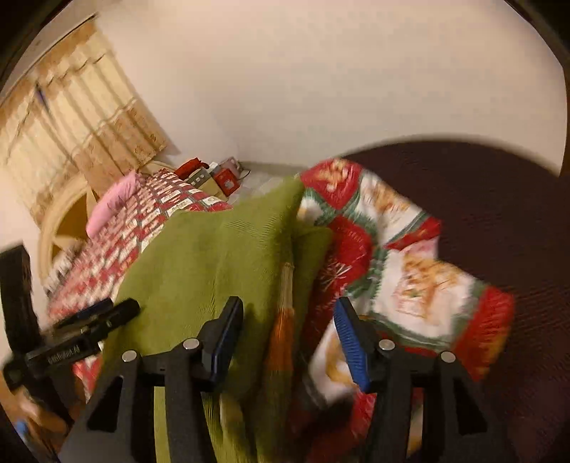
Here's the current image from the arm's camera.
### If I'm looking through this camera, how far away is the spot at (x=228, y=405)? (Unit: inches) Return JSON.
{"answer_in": 3.5}

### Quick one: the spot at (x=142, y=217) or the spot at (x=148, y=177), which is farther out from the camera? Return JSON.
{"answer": "spot at (x=148, y=177)"}

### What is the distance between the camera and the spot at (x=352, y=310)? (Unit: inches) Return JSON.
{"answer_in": 4.0}

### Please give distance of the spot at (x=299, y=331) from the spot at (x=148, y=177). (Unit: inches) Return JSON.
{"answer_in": 73.0}

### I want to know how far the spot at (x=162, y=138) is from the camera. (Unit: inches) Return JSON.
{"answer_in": 61.2}

